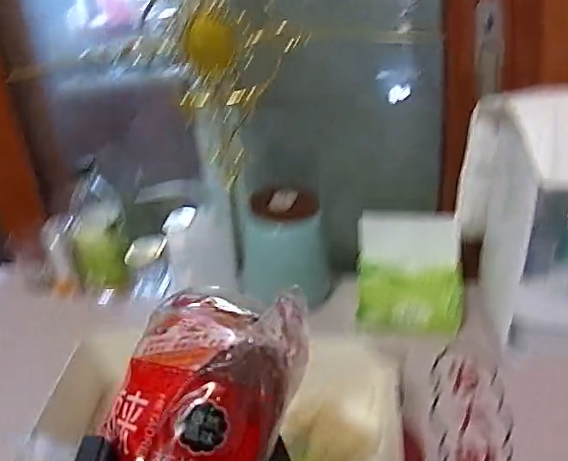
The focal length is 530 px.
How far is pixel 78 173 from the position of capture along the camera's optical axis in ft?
2.127

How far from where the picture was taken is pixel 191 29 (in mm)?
625

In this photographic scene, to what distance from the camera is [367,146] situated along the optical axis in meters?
0.691

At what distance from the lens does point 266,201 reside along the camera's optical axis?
649 mm

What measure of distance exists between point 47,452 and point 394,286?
1.379ft

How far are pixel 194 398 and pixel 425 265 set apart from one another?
56.2 cm

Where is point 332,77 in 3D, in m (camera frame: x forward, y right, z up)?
(0.649, 0.067, 0.195)

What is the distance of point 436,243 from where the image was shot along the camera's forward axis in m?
0.631

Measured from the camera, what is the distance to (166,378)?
0.103m

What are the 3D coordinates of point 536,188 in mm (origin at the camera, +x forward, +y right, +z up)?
(458, 242, 47)

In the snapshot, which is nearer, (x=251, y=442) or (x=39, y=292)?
(x=251, y=442)

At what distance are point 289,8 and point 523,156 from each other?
32.3 cm

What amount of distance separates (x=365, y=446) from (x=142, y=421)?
1.309 feet

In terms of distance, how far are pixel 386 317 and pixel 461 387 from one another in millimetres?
124

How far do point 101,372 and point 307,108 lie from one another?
41.4cm

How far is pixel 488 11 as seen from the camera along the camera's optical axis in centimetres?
56.9

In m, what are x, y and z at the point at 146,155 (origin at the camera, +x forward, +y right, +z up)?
(0.723, -0.192, 0.110)

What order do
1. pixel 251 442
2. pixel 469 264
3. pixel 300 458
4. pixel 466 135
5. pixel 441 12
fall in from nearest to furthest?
pixel 251 442 → pixel 300 458 → pixel 441 12 → pixel 466 135 → pixel 469 264

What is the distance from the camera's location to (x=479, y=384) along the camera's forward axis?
54.1cm

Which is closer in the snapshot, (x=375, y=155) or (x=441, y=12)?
(x=441, y=12)

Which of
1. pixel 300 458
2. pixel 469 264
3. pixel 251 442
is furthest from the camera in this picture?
pixel 469 264

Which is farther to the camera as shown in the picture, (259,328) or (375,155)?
(375,155)

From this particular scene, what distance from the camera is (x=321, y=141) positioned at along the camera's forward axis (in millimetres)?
693
